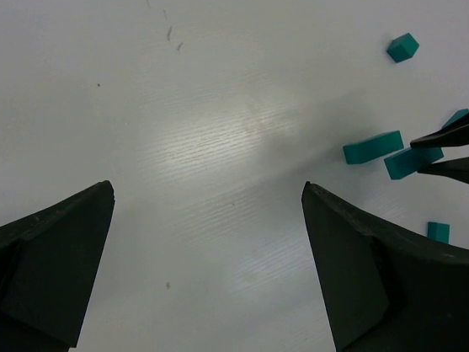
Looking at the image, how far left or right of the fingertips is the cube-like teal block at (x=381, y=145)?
20.8cm to the right.
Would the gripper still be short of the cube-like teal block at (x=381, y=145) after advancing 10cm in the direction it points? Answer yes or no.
Yes.
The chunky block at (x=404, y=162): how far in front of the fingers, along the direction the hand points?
13.7cm.
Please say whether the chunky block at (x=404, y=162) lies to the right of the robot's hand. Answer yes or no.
Yes.
